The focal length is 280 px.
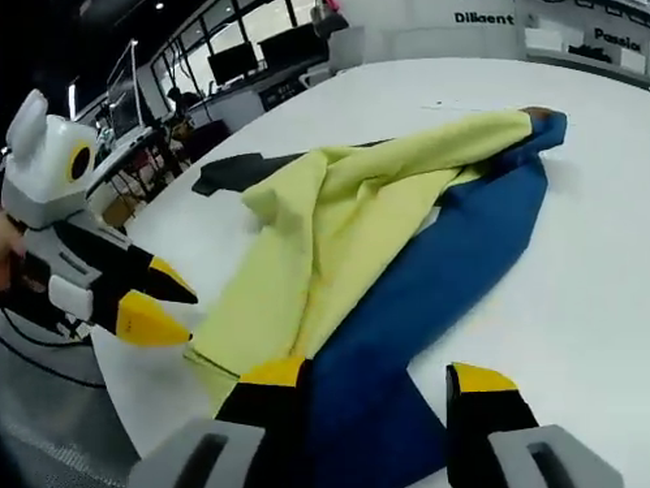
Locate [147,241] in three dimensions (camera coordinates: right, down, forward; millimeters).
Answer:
(-281, -3, 367)

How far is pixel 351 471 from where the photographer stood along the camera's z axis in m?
0.10

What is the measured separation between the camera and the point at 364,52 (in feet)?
5.60

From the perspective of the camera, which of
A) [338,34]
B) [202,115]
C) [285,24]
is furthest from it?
[285,24]

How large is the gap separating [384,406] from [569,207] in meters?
0.21

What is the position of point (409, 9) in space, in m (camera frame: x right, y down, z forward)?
(0.629, -2.071, 1.672)

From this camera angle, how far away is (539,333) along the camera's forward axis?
113mm

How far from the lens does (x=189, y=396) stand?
162mm

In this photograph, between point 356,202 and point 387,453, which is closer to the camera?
point 387,453

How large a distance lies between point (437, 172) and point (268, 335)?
0.19 meters

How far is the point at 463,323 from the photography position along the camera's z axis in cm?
13.9

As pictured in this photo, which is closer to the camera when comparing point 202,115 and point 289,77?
point 289,77

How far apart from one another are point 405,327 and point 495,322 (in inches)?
2.10

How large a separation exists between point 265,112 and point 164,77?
16.140 feet

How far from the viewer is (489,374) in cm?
7.9

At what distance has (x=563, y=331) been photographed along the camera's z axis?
106mm

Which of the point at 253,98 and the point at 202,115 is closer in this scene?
the point at 253,98

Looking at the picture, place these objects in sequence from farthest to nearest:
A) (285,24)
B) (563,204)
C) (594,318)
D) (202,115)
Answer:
(285,24) → (202,115) → (563,204) → (594,318)

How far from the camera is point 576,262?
129mm

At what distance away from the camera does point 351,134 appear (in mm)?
380

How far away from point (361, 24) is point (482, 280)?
8.828 feet

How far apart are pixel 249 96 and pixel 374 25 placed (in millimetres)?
1291

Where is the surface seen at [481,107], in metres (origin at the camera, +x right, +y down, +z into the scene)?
(0.238, -0.219, 0.343)
